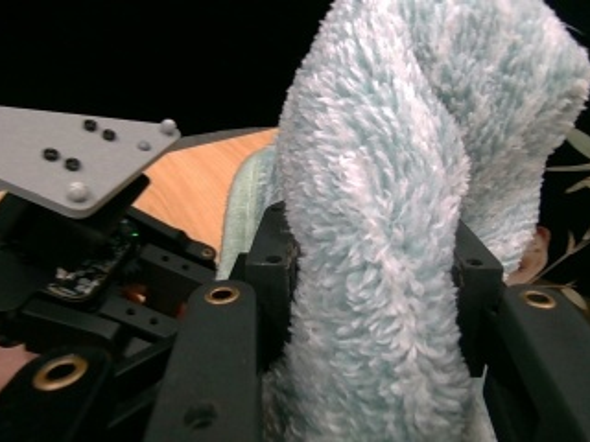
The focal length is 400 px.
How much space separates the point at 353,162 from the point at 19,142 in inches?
4.29

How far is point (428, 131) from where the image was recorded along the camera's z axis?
7.7cm

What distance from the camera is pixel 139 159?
0.484 feet

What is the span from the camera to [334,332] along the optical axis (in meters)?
0.075

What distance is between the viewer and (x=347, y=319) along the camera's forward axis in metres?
0.074

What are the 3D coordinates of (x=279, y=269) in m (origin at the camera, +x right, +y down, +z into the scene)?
(-0.003, 0.009, 0.075)

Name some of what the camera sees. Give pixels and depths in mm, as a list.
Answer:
- cloth (395, 185): 76 mm

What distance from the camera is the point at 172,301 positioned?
7.92 inches

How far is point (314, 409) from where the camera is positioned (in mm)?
75

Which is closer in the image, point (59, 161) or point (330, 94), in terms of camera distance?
point (330, 94)

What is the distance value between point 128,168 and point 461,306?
0.118m

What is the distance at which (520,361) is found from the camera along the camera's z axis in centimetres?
5.9

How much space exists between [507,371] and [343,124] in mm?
53

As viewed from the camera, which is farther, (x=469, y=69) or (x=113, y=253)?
(x=113, y=253)

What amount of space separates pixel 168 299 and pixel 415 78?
0.164 metres

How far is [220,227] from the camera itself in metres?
0.394

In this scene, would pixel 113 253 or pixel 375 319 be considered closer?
pixel 375 319

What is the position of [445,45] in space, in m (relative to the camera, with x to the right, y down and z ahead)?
(0.030, -0.035, 0.077)
